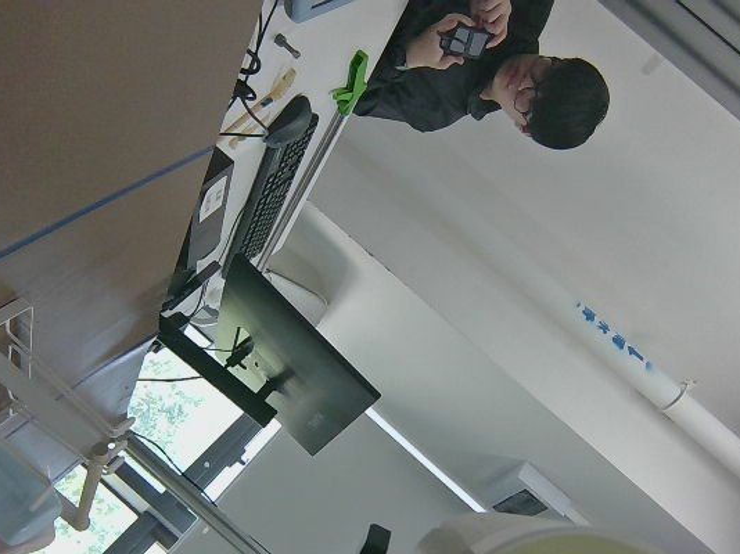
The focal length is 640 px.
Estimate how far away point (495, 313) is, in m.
2.483
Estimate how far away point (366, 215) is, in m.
2.466
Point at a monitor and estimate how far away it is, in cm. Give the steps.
Pixel: (270, 346)
Opposite edges: (221, 299), (347, 426)
Span in pixels = √((347 - 221)² + (426 - 299)²) = 179 px
Real span ≈ 31.3 cm
Depth = focal length × real span / span in pixels = 640 × 31.3 / 179 = 111.9 cm
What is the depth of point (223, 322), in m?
1.201
